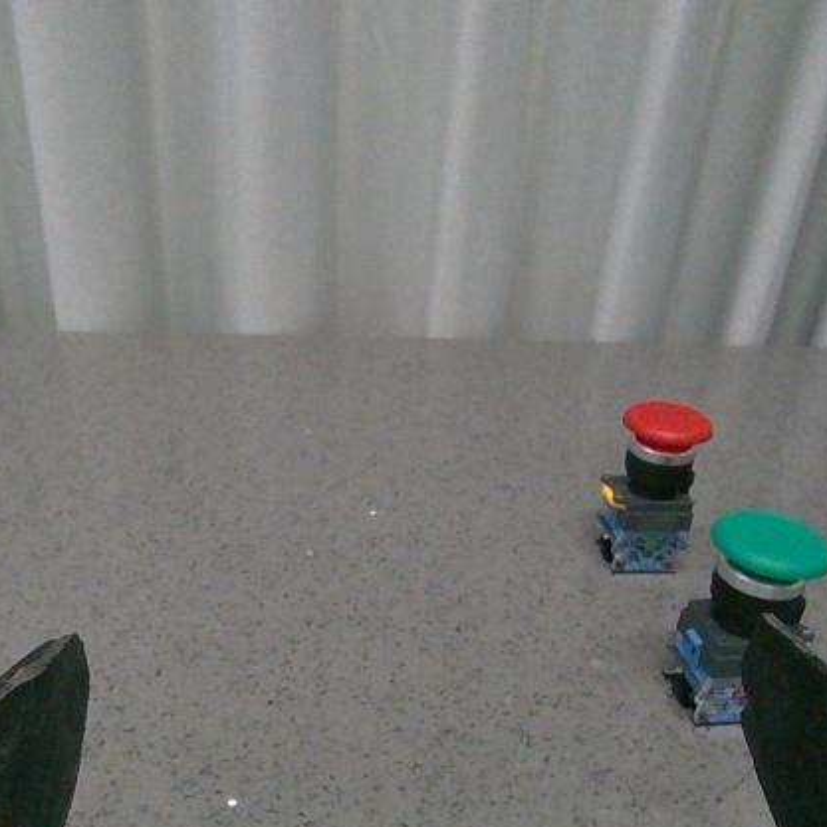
Question: left or right of the jaws: the green-capped button near (762, 544)
Answer: right

Question: How far is the green-capped button near (762, 544) in front of your fingers, counting only the gripper's forward direction?
Answer: 5.9 in

